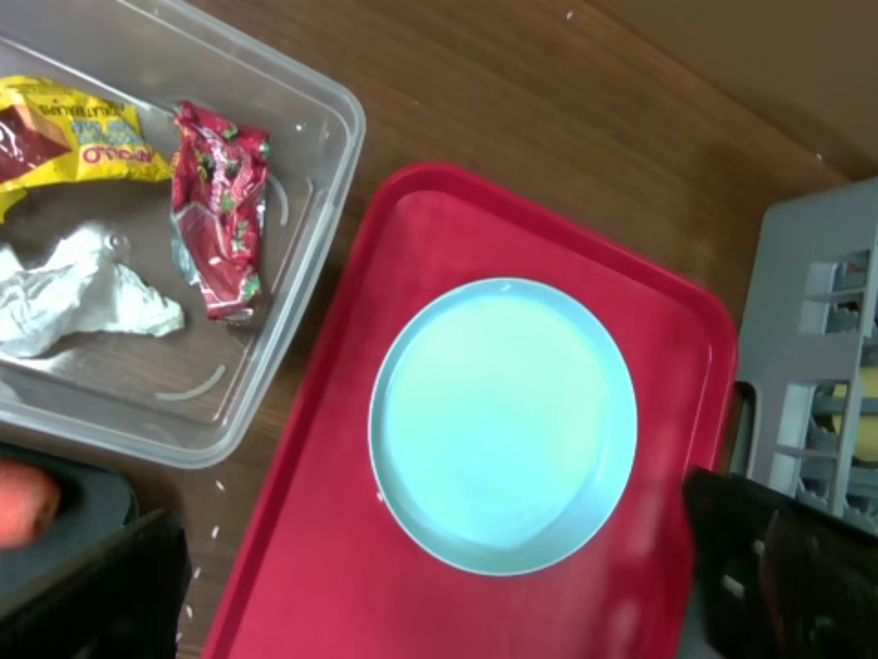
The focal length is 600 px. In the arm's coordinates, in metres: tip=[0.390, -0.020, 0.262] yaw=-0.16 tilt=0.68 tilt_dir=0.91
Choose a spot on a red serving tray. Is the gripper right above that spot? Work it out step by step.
Red serving tray: pixel (342, 594)
Where the gripper would land: (307, 444)
Error right in the image ≈ 0.023 m
Error up in the image ≈ -0.086 m
Image right, in the arm's axes = (cos(yaw), sin(yaw)) = (cos(-0.16), sin(-0.16)) = (0.987, -0.159)
Image up, in the arm's axes = (-sin(yaw), cos(yaw)) = (0.159, 0.987)
Move = error right * image right + error up * image up = 0.023 * (0.987, -0.159) + (-0.086) * (0.159, 0.987) = (0.009, -0.089) m
Goal = tip + move = (0.390, -0.020) + (0.009, -0.089) = (0.399, -0.109) m
Distance to move = sqrt(0.009^2 + (-0.089)^2) = 0.089 m
Lined up (within 0.02 m)? 0.089 >= 0.02, so no
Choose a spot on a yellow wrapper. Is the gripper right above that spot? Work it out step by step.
Yellow wrapper: pixel (10, 136)
Where the gripper would land: (307, 444)
Error right in the image ≈ -0.143 m
Error up in the image ≈ 0.143 m
Image right, in the arm's axes = (cos(yaw), sin(yaw)) = (cos(-0.16), sin(-0.16)) = (0.987, -0.159)
Image up, in the arm's axes = (-sin(yaw), cos(yaw)) = (0.159, 0.987)
Move = error right * image right + error up * image up = -0.143 * (0.987, -0.159) + 0.143 * (0.159, 0.987) = (-0.118, 0.164) m
Goal = tip + move = (0.390, -0.020) + (-0.118, 0.164) = (0.272, 0.144) m
Distance to move = sqrt((-0.118)^2 + 0.164^2) = 0.202 m
Lined up (within 0.02 m)? 0.202 >= 0.02, so no
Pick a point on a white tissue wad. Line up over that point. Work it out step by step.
White tissue wad: pixel (83, 293)
Where the gripper would land: (307, 444)
Error right in the image ≈ -0.116 m
Error up in the image ≈ 0.078 m
Image right, in the arm's axes = (cos(yaw), sin(yaw)) = (cos(-0.16), sin(-0.16)) = (0.987, -0.159)
Image up, in the arm's axes = (-sin(yaw), cos(yaw)) = (0.159, 0.987)
Move = error right * image right + error up * image up = -0.116 * (0.987, -0.159) + 0.078 * (0.159, 0.987) = (-0.102, 0.095) m
Goal = tip + move = (0.390, -0.020) + (-0.102, 0.095) = (0.288, 0.075) m
Distance to move = sqrt((-0.102)^2 + 0.095^2) = 0.139 m
Lined up to begin with (within 0.02 m)? 0.139 >= 0.02, so no
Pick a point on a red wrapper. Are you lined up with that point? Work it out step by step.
Red wrapper: pixel (220, 158)
Where the gripper would land: (307, 444)
Error right in the image ≈ -0.056 m
Error up in the image ≈ 0.159 m
Image right, in the arm's axes = (cos(yaw), sin(yaw)) = (cos(-0.16), sin(-0.16)) = (0.987, -0.159)
Image up, in the arm's axes = (-sin(yaw), cos(yaw)) = (0.159, 0.987)
Move = error right * image right + error up * image up = -0.056 * (0.987, -0.159) + 0.159 * (0.159, 0.987) = (-0.030, 0.166) m
Goal = tip + move = (0.390, -0.020) + (-0.030, 0.166) = (0.360, 0.146) m
Distance to move = sqrt((-0.030)^2 + 0.166^2) = 0.169 m
Lined up (within 0.02 m)? 0.169 >= 0.02, so no
